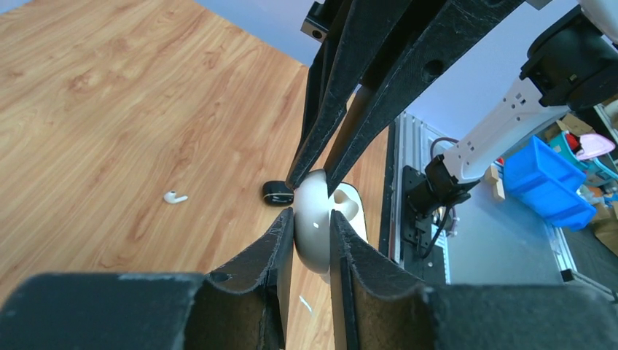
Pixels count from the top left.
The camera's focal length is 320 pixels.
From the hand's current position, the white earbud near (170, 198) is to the left.
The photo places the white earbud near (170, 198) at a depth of 0.440 metres.
